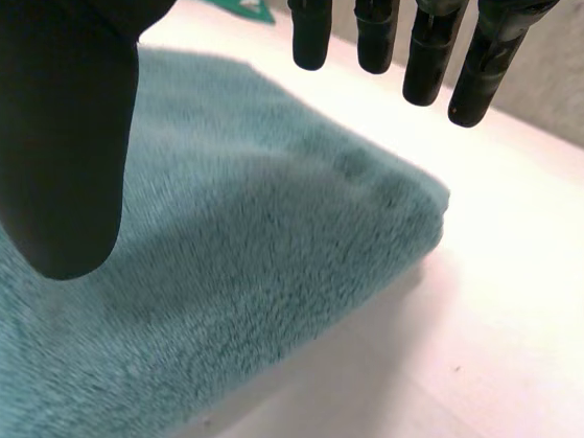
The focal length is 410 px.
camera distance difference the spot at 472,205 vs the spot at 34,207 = 24.9 cm.
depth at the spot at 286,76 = 47.4 cm.
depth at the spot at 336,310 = 17.6 cm.
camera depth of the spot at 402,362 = 18.3 cm.
